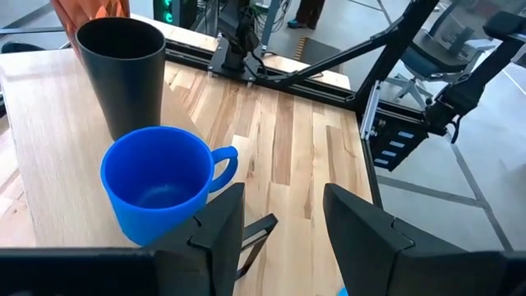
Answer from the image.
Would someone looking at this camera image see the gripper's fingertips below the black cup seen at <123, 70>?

Yes.

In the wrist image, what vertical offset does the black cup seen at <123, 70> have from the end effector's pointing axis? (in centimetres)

Roughly 4.2 centimeters up.

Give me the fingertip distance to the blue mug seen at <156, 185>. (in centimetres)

Something like 21.0 centimeters.

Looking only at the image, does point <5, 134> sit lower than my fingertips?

No.

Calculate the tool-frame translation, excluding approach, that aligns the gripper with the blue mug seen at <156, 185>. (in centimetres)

The in-plane displacement from the gripper axis to the blue mug seen at <156, 185> amounts to 12.4 centimeters left and 7.4 centimeters down.

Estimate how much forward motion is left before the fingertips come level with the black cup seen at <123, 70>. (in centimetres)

The black cup seen at <123, 70> is 15.1 centimeters ahead.

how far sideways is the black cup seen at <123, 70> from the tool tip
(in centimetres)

Something like 13.8 centimeters left.

